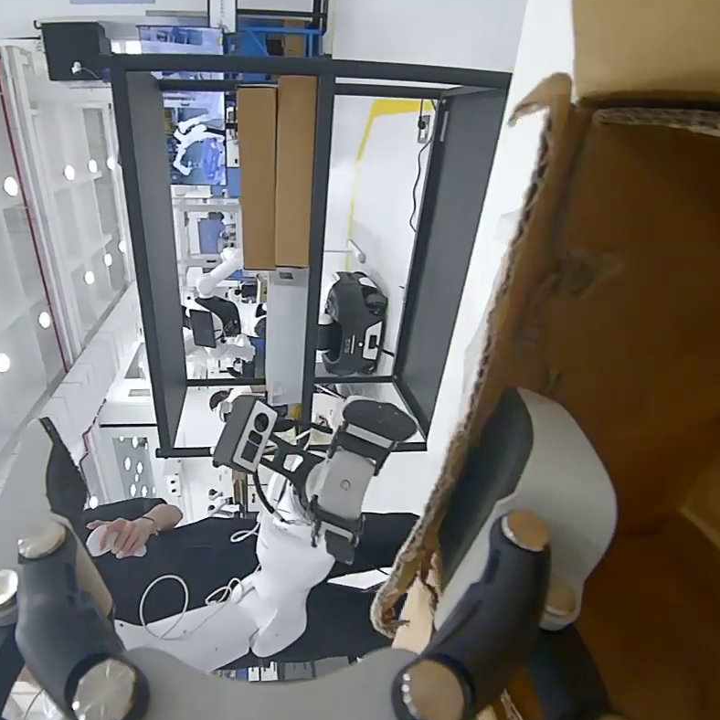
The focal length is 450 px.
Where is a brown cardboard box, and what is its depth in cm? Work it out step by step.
Location: (256, 100)
Endpoints: (256, 86), (256, 269)
Size in pixels = 269 − 86 = 183 px
Physical size ≈ 29.1 cm
Depth = focal length × physical size / size in pixels = 450 × 29.1 / 183 = 71.6 cm
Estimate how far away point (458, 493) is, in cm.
9.8
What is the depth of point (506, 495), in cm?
8.0
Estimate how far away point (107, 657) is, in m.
0.06
